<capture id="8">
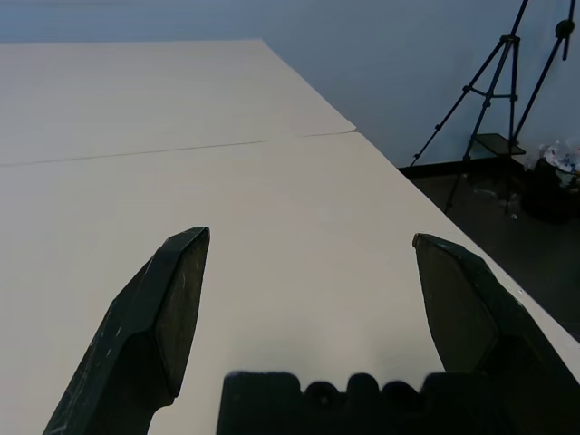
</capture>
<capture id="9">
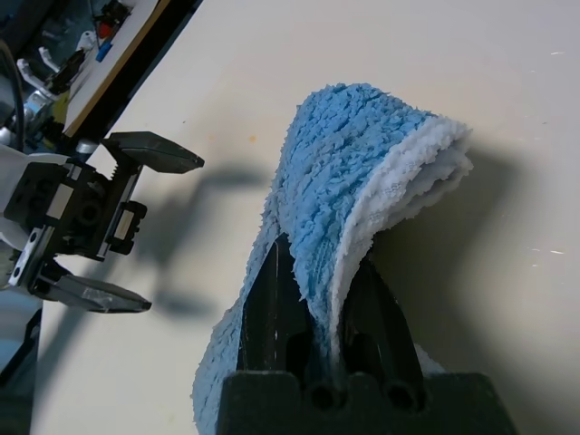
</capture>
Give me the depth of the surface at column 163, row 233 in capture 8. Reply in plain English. Around 27.9 cm.
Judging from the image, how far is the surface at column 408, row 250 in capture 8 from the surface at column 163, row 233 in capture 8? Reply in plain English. About 18.6 cm, straight-line.
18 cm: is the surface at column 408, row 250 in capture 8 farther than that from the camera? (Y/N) Y
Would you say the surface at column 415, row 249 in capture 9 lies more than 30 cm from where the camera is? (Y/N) N
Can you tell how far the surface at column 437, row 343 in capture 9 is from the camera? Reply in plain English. Looks like 12.8 cm.
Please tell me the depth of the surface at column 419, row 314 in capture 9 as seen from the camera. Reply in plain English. Around 13.7 cm.
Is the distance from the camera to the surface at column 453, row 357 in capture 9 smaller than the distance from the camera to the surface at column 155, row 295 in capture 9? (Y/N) Y
